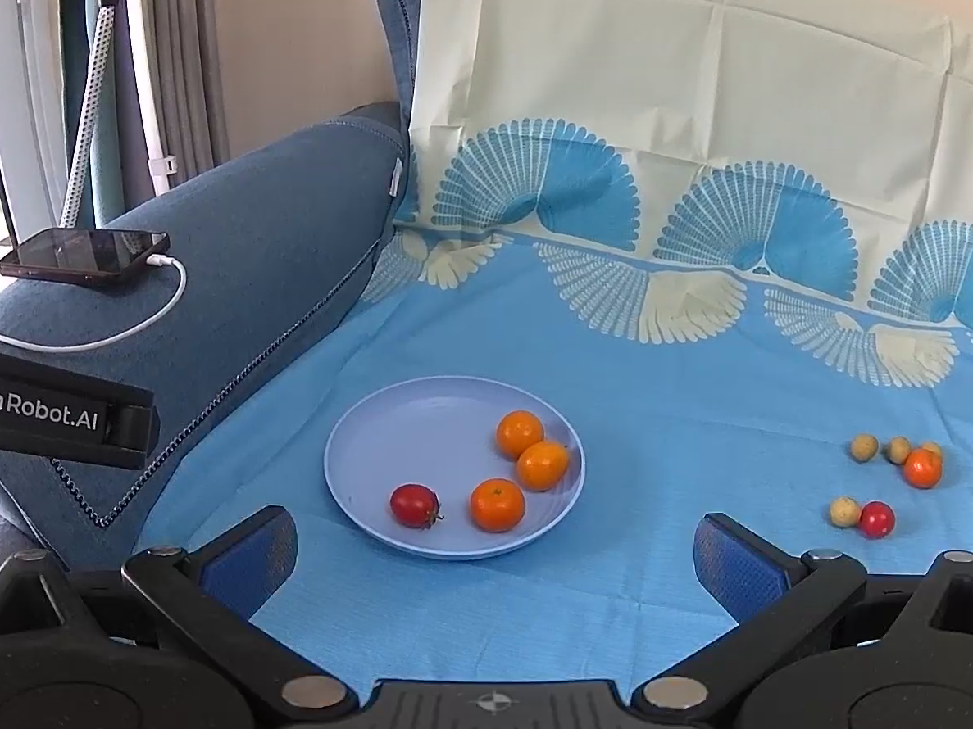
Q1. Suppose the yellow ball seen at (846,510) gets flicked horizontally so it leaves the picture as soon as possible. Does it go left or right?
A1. Right

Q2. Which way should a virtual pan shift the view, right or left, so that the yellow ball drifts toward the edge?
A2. Left

